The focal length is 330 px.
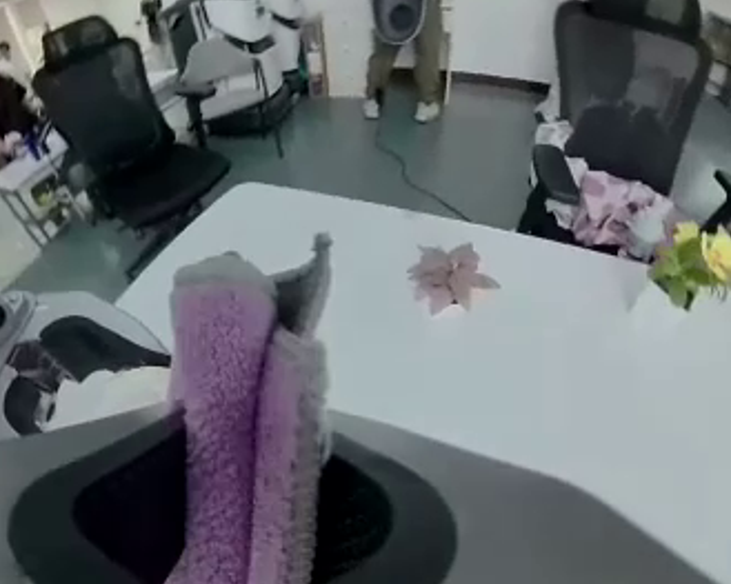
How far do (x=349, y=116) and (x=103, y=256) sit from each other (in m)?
2.022

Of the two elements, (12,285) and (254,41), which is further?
(254,41)

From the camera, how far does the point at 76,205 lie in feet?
5.173

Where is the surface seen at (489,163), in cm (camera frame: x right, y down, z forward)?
(79.7, -75.7, 205.8)

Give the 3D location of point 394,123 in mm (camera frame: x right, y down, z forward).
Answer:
(264, -1203, 2339)

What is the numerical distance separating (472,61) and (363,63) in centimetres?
102.4

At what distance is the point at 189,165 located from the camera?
3.956ft

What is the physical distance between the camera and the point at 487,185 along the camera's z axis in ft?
6.311

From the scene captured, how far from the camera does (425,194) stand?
1849mm

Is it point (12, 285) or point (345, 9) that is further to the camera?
point (345, 9)

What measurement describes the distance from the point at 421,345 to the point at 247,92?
1995 millimetres

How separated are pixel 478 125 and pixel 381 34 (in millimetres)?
948

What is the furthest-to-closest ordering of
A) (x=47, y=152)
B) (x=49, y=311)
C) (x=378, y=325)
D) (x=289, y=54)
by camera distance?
(x=289, y=54) → (x=47, y=152) → (x=378, y=325) → (x=49, y=311)

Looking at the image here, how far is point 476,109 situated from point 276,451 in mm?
2972

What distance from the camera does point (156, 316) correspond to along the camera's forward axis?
16.08 inches

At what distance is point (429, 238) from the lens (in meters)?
0.524

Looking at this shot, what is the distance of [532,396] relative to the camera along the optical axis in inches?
14.82

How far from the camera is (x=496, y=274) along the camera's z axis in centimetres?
48.6

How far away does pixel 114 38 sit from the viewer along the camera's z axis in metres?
0.915

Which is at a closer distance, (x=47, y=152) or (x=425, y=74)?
(x=47, y=152)

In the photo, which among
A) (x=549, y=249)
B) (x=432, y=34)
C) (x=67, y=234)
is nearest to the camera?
(x=549, y=249)

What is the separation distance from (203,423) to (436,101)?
2.704 metres

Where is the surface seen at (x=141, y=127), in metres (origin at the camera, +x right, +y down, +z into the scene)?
(-0.956, -0.732, 1.142)
